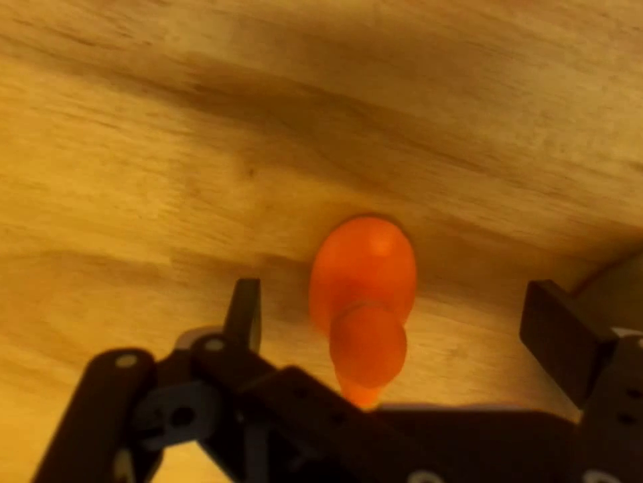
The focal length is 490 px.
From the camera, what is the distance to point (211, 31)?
145 mm

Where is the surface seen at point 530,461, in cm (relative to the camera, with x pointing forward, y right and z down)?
(8.4, 3.5, 3.7)

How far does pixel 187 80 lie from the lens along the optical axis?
0.494 feet

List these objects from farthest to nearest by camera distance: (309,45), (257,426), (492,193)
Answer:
(492,193), (309,45), (257,426)

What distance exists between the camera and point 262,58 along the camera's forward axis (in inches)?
5.86

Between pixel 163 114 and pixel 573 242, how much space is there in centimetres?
14.6

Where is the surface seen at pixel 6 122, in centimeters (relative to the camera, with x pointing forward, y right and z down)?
(15.5, -10.2, -3.8)

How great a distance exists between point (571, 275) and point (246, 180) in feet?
0.397

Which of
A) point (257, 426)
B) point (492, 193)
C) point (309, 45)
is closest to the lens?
point (257, 426)

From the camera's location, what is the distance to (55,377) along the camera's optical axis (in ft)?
0.645

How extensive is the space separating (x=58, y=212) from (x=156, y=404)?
0.309 ft

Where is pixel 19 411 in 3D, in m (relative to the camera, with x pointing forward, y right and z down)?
(0.203, -0.129, 0.072)

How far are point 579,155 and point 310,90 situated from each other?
9.0cm

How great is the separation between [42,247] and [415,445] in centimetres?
15.3

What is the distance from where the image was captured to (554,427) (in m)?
0.093

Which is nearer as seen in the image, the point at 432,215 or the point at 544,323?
the point at 544,323

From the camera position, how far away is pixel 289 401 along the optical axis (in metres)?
0.088

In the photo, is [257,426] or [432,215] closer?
[257,426]

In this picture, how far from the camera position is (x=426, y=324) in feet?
0.620

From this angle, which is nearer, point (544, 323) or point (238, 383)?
point (238, 383)

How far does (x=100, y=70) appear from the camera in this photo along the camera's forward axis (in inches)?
5.87

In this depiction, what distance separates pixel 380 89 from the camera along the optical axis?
153mm
